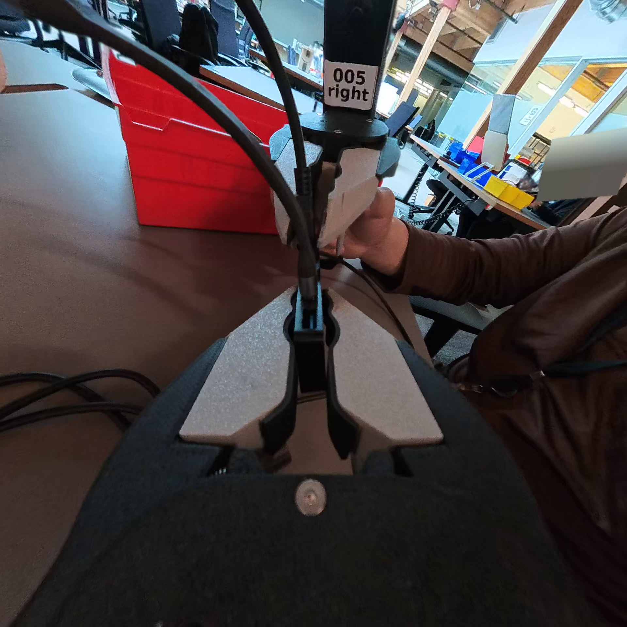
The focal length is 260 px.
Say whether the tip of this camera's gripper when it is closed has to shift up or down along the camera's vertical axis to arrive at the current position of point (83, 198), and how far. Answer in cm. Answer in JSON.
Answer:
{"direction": "up", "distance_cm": 10.0}

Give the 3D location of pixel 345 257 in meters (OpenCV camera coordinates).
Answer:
(0.036, -0.064, 0.301)

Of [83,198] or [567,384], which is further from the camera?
[567,384]

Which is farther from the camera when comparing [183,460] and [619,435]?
[619,435]

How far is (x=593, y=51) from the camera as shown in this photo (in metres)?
3.603

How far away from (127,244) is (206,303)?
0.096m

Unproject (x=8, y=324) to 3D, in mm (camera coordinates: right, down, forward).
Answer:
(-183, 7, 158)

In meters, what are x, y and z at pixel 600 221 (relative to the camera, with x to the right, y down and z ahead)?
(0.379, -0.121, 0.347)

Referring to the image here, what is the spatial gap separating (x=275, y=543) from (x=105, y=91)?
0.690 metres

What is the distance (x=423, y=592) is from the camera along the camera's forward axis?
39 millimetres

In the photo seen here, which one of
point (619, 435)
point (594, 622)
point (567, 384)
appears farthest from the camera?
point (567, 384)

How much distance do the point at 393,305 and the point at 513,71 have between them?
4.718 m

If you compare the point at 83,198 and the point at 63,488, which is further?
the point at 83,198

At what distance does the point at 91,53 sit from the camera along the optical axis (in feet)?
9.873

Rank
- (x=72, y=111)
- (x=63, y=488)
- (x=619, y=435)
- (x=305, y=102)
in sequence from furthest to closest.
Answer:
(x=305, y=102) → (x=72, y=111) → (x=619, y=435) → (x=63, y=488)

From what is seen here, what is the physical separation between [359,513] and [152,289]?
0.738ft

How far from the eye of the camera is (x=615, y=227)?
13.06 inches

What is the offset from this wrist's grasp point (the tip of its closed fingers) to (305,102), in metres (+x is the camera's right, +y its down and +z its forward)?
(-0.054, -1.467, 1.692)

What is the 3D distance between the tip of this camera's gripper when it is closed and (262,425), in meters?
0.097

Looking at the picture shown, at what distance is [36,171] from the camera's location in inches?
10.39

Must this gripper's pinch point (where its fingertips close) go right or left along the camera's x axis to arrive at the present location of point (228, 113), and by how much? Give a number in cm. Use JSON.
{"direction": "left", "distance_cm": 2.4}

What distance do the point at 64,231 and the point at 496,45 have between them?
773.1cm

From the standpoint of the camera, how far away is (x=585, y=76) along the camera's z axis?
3.847 meters

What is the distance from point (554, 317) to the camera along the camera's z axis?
1.097 feet

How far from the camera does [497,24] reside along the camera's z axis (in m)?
4.959

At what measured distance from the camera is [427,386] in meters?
0.077

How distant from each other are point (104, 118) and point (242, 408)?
21.87 inches
